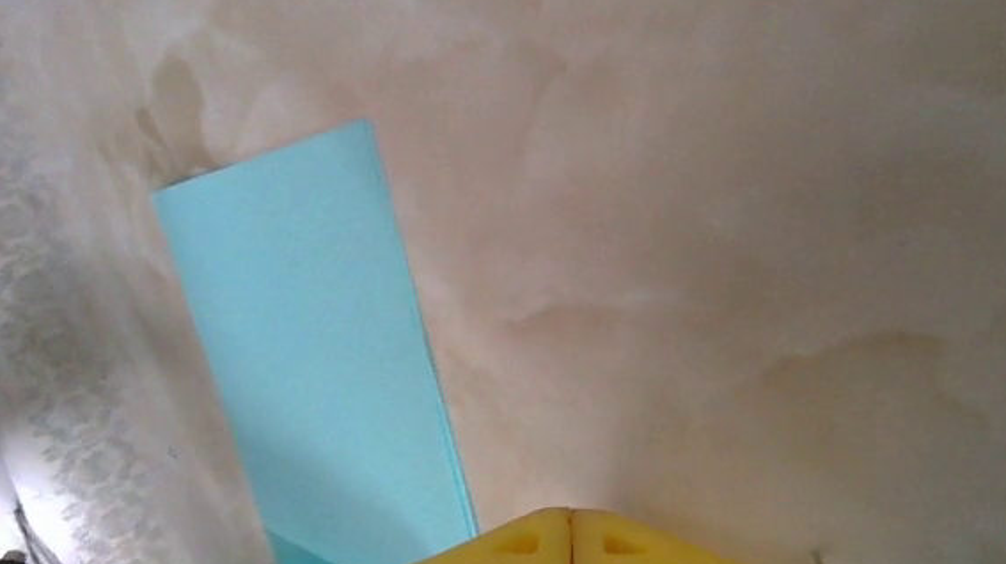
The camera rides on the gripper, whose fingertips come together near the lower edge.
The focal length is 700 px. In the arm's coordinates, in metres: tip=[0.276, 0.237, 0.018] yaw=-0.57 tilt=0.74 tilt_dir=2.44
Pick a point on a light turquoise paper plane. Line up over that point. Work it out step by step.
Light turquoise paper plane: pixel (286, 247)
Where the gripper would land: (605, 517)
Error right in the image ≈ -0.078 m
Error up in the image ≈ 0.025 m
Image right, in the arm's axes = (cos(yaw), sin(yaw)) = (cos(-0.57), sin(-0.57)) = (0.842, -0.540)
Image up, in the arm's axes = (-sin(yaw), cos(yaw)) = (0.540, 0.842)
Move = error right · image right + error up · image up = -0.078 · (0.842, -0.540) + 0.025 · (0.540, 0.842) = (-0.052, 0.063) m
Target = tip + move = (0.276, 0.237) + (-0.052, 0.063) = (0.224, 0.300) m
Distance to move = √((-0.052)² + 0.063²) = 0.082 m
Lined up already (within 0.02 m)? 0.082 ≥ 0.02, so no
